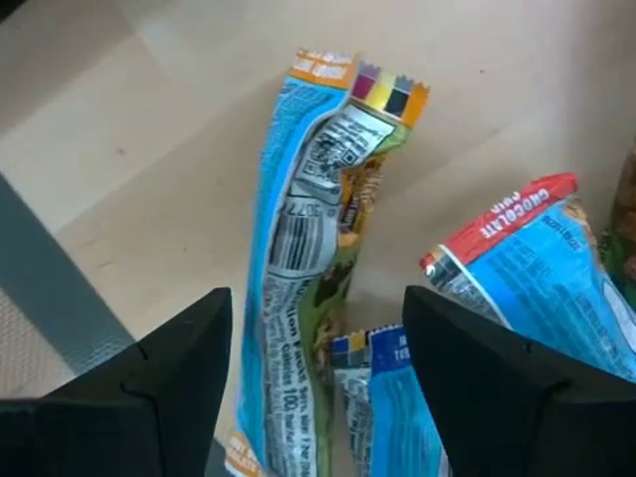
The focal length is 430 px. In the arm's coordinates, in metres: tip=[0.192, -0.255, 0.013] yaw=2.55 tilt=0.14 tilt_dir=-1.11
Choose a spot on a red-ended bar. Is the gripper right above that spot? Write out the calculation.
Red-ended bar: at (528, 259)
Going straight down, the gripper lands at: (329, 300)
Offset right in the image ≈ 0.047 m
Offset up in the image ≈ 0.015 m
Image right, in the arm's axes = (cos(yaw), sin(yaw)) = (cos(2.55), sin(2.55)) = (-0.830, 0.558)
Image up, in the arm's axes = (-sin(yaw), cos(yaw)) = (-0.558, -0.830)
Move = offset right × image right + offset up × image up = 0.047 × (-0.830, 0.558) + 0.015 × (-0.558, -0.830) = (-0.047, 0.014) m
New position = tip + move = (0.192, -0.255) + (-0.047, 0.014) = (0.145, -0.241) m
Length of the move = √((-0.047)² + 0.014²) = 0.049 m
Lined up (within 0.02 m)? 0.049 ≥ 0.02, so no
